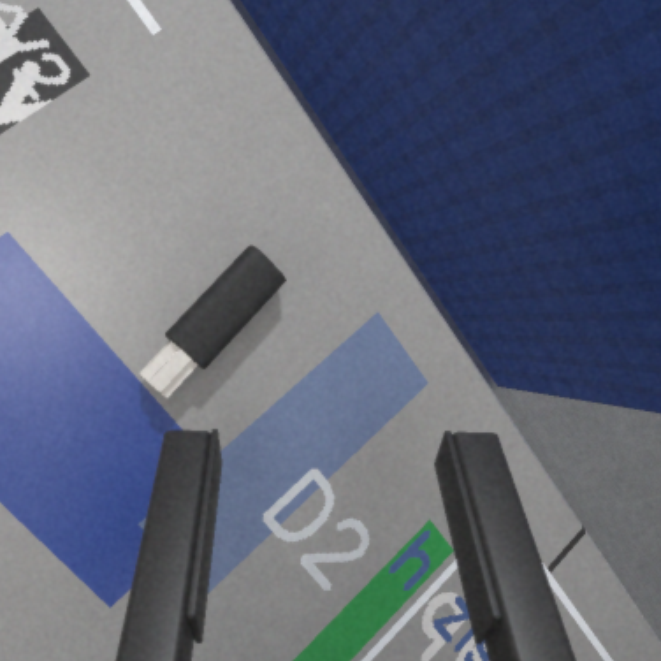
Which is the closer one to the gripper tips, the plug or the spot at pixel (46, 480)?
the plug
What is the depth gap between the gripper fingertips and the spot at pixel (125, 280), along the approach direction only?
~7.1 cm
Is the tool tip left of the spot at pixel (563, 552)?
yes
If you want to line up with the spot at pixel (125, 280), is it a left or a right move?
left
